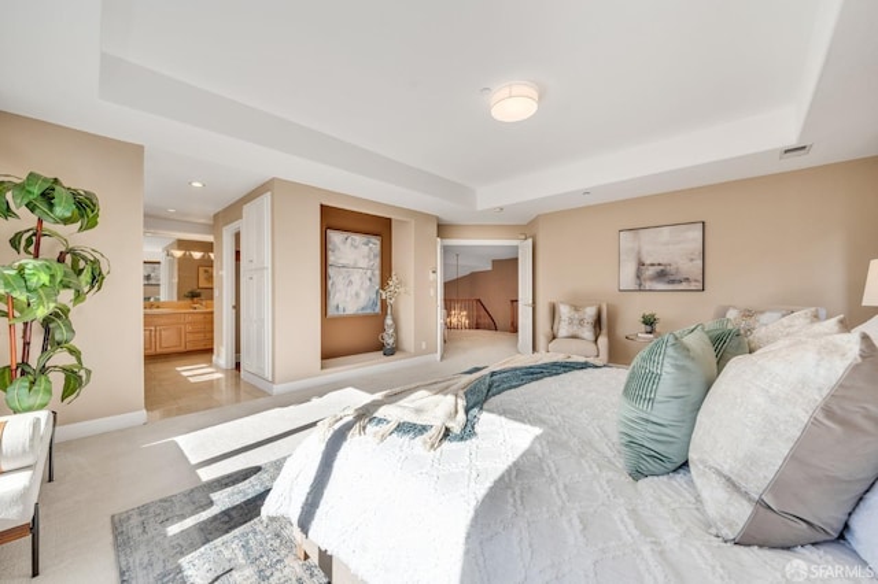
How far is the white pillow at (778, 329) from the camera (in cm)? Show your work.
Opposite edges: (748, 342), (817, 310)
Physical size ≈ 32.7 cm
Size in pixels = sqrt((817 - 748)^2 + (342 - 310)^2) = 76 px
Focal length ≈ 360 px
Depth = focal length * physical size / size in pixels = 360 * 32.7 / 76 = 154.9 cm
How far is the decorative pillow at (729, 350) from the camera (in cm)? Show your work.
Opposite edges: (707, 329), (719, 373)
Physical size ≈ 17.6 cm
Size in pixels = sqrt((719 - 707)^2 + (373 - 329)^2) = 46 px
Depth = focal length * physical size / size in pixels = 360 * 17.6 / 46 = 137.7 cm
